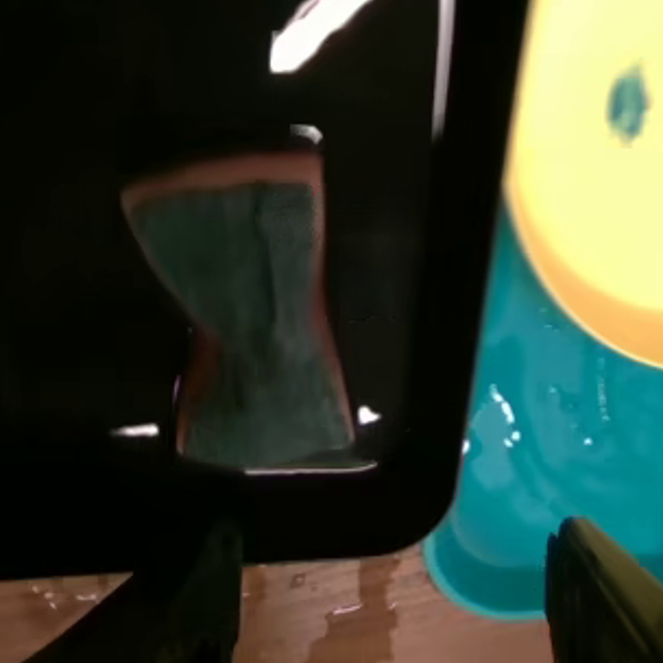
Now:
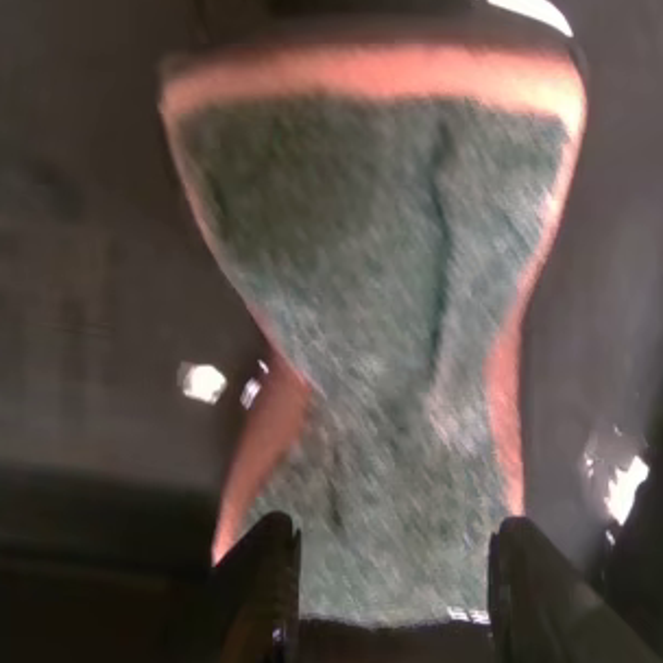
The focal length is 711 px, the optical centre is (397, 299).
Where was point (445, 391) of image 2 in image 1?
[284, 325]
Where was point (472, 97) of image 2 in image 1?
[266, 180]
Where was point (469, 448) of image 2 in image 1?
[305, 356]
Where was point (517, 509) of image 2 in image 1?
[341, 392]
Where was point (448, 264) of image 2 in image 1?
[270, 260]
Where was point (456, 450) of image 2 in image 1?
[298, 357]
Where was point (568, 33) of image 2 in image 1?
[317, 138]
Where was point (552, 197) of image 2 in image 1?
[315, 224]
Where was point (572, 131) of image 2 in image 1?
[317, 190]
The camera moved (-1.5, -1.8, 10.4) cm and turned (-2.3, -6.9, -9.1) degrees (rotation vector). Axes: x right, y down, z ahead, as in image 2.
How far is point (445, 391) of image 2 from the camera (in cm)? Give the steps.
Same point in image 1: (284, 325)
Lens distortion: small
With the camera's turn undone = (284, 325) rotated by (2.3, 6.9, 9.1) degrees = (370, 285)
Disparity in y = 285 - 391 = -106 px
Pixels from centre = 285 - 299 = -14 px
Depth = (focal length * move down - pixels from centre * move ahead) / disparity = (711 * (-1.8) - (-14) * 10.4) / (-106) = (-1279.8 - (-145.6)) / (-106) = -1134.2 / (-106) = 10.7 cm
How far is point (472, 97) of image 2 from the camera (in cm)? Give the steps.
Same point in image 1: (266, 180)
Lens distortion: small
With the camera's turn undone = (266, 180) rotated by (2.3, 6.9, 9.1) degrees = (374, 140)
Disparity in x = 374 - 472 = -98 px
Pixels from centre = 374 - 397 = -23 px
Depth = (focal length * move right - pixels from centre * move ahead) / disparity = (711 * (-1.5) - (-23) * 10.4) / (-98) = (-1066.5 - (-239.2)) / (-98) = -827.3 / (-98) = 8.4 cm
